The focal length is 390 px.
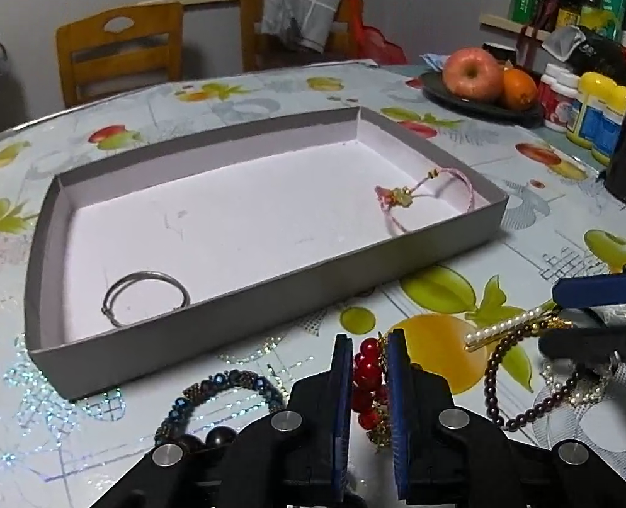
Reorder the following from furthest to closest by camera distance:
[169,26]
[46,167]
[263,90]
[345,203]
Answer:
[169,26] → [263,90] → [46,167] → [345,203]

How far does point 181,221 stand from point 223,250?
50mm

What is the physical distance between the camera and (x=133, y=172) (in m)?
0.30

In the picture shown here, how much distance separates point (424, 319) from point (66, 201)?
288 millimetres

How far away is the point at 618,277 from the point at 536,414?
0.09 meters

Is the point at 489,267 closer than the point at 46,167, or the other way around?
the point at 489,267

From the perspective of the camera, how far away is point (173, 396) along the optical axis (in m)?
0.17

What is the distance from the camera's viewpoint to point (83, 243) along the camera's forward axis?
0.25m

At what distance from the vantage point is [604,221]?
0.29 metres

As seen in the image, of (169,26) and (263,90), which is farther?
(169,26)

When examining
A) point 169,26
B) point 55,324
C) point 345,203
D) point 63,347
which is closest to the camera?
point 63,347

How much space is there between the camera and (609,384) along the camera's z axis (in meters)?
0.16

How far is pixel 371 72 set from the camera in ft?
2.15

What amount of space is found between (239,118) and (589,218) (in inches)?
15.80

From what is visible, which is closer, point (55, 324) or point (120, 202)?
point (55, 324)

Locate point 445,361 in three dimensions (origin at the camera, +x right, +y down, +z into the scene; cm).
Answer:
(6.5, 5.4, 18.1)

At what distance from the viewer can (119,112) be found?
1.579 ft

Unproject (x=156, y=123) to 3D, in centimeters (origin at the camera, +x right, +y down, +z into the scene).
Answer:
(-20.0, -15.9, 44.0)

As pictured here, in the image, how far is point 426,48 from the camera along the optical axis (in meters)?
1.24

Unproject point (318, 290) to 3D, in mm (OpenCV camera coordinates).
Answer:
(3, 18, 195)

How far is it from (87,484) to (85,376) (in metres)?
0.05

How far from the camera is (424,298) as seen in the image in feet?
0.71

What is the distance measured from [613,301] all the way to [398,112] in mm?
386
